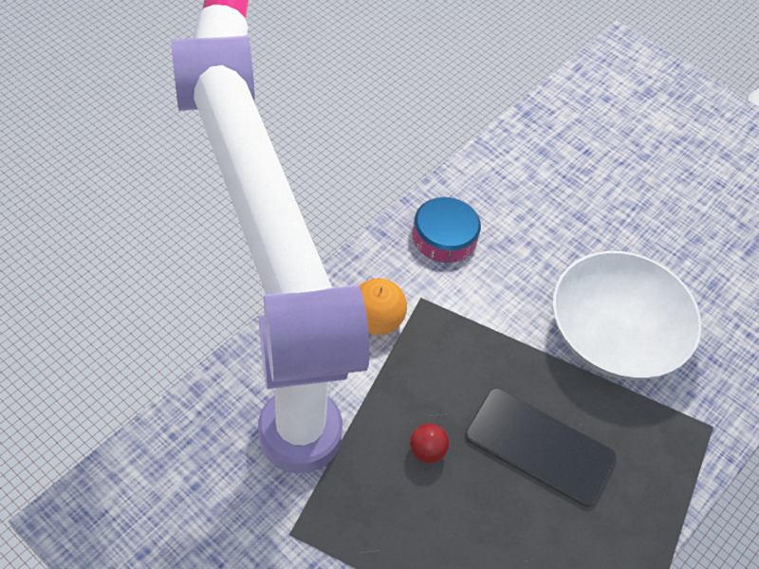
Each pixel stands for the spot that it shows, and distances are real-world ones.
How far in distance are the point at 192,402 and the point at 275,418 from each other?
0.112m

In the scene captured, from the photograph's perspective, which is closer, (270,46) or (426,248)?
(426,248)

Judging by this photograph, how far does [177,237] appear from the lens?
2.025 m

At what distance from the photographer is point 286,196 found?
0.852 metres

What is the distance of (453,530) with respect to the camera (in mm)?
1046

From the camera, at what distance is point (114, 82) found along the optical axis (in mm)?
2254

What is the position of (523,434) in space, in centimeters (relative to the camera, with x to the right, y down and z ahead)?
(16.2, 16.9, 110.7)

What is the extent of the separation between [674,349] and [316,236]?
40.28 inches

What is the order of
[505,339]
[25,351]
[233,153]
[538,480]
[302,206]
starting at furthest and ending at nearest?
[302,206] > [25,351] > [505,339] > [538,480] > [233,153]

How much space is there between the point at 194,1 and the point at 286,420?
1685 millimetres

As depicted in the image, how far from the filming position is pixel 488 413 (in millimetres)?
1118

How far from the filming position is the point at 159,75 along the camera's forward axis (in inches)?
89.63

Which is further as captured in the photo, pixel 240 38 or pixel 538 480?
pixel 538 480

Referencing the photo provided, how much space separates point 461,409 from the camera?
1.128 metres

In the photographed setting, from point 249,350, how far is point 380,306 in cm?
16.3

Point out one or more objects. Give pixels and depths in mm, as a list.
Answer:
- ball [429, 443]: 1056 mm
- phone [541, 447]: 1100 mm

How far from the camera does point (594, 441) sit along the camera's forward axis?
110.9cm

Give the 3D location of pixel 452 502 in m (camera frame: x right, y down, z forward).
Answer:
(0.079, 0.236, 1.064)
